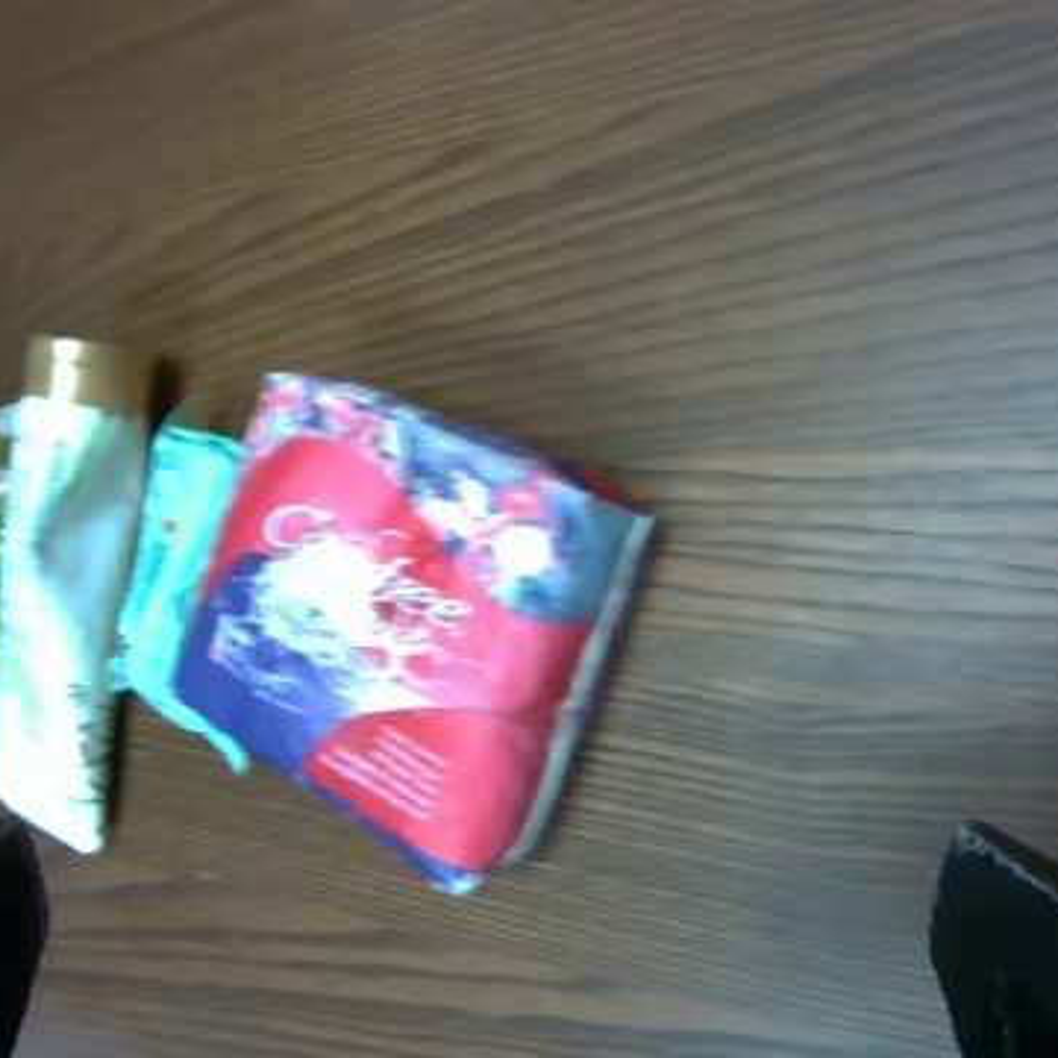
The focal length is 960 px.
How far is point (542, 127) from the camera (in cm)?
33.7
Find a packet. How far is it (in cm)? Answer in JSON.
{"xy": [427, 556], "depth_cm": 27.7}
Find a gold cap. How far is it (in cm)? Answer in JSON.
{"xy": [83, 371], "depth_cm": 37.6}
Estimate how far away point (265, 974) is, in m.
0.36
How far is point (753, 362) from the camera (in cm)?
29.3
